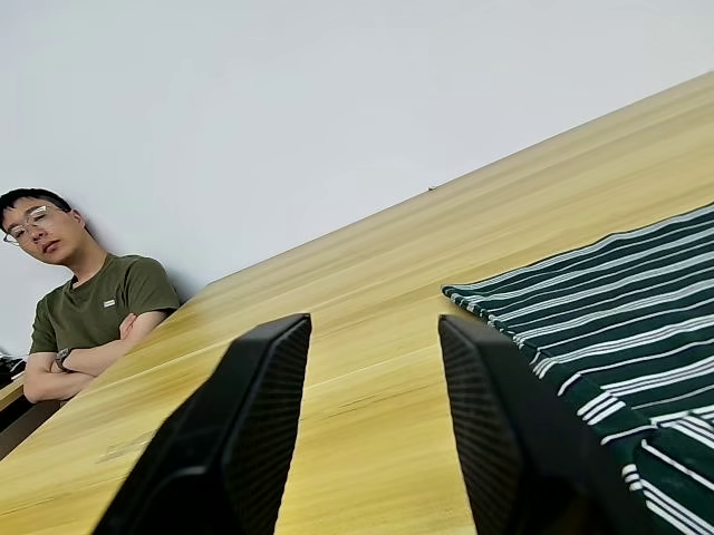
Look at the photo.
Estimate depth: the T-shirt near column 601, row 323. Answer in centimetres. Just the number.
23.6
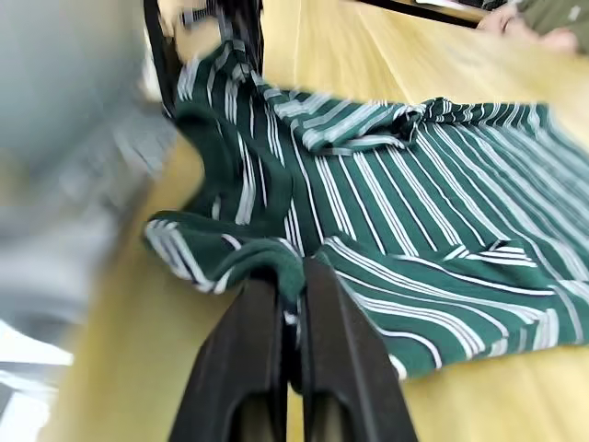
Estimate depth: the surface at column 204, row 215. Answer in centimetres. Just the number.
16.8
